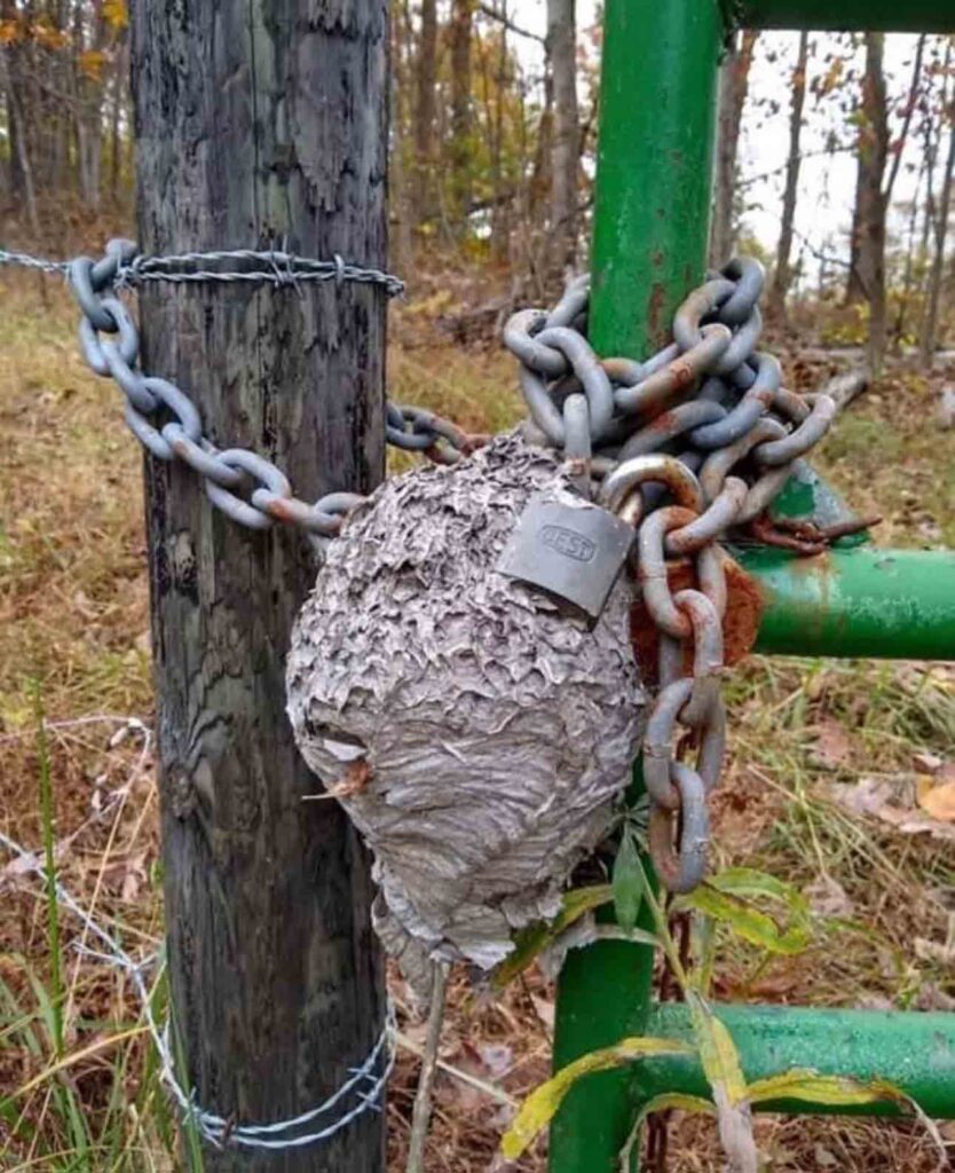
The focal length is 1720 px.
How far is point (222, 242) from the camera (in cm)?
80.6
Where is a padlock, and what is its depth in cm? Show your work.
Location: (568, 550)
Edges: (511, 540), (625, 563)
Size in the image = √((625 − 511)² + (563 − 540)²) = 116 px
Physical size ≈ 4.7 cm
Distance from the camera = focal length × physical size / size in the image = 1720 × 4.7 / 116 = 69.7 cm
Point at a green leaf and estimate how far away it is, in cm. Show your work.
Location: (569, 1077)
Edges: (502, 1138), (675, 1039)
Size in the image = √((675 − 502)² + (1138 − 1039)²) = 199 px
Physical size ≈ 8.8 cm
Distance from the camera = focal length × physical size / size in the image = 1720 × 8.8 / 199 = 76.1 cm
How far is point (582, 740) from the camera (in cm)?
71.1
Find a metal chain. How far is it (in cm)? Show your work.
Location: (575, 410)
Edges: (0, 252), (763, 528)
Size in the image = √((763 − 0)² + (528 − 252)²) = 811 px
Physical size ≈ 34.2 cm
Distance from the camera = focal length × physical size / size in the image = 1720 × 34.2 / 811 = 72.5 cm
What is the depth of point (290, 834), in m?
0.888
